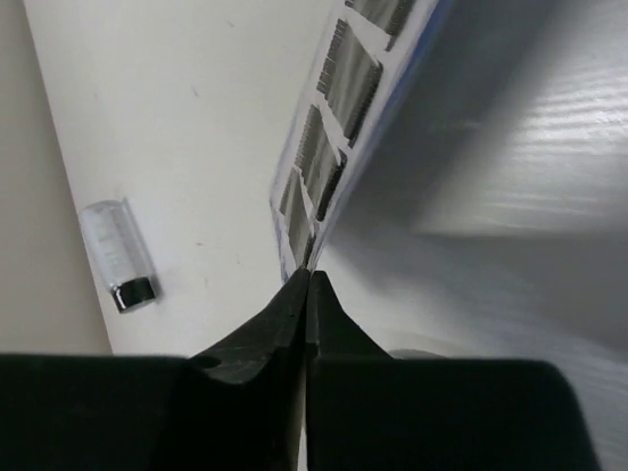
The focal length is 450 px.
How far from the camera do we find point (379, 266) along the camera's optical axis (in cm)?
17.5

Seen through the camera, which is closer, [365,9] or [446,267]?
[365,9]

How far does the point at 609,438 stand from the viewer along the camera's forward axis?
124 mm

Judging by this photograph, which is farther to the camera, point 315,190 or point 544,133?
point 315,190

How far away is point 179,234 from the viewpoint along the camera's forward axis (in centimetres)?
31.0

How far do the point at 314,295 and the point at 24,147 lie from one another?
1.697ft

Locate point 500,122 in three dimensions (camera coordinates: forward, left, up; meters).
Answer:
(0.124, -0.053, 0.032)

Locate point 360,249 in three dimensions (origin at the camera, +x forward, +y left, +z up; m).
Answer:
(0.181, -0.019, -0.006)

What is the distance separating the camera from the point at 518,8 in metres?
0.113

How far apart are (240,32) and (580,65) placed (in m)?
0.149

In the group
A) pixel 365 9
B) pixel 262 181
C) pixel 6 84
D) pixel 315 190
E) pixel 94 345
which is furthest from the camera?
pixel 94 345

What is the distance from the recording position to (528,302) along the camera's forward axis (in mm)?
132

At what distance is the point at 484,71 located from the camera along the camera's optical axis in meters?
0.124

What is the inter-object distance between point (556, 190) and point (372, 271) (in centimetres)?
7.8

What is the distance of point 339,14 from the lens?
149 mm

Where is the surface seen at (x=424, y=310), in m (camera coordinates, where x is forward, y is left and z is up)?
(0.163, -0.041, -0.027)

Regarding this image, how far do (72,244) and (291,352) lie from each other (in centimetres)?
54.1

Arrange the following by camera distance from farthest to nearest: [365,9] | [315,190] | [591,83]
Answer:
[315,190] → [365,9] → [591,83]

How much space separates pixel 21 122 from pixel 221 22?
402mm

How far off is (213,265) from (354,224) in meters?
0.133

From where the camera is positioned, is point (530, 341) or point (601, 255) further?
point (530, 341)

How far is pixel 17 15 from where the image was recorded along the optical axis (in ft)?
1.601

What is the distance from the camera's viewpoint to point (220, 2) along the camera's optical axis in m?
0.210
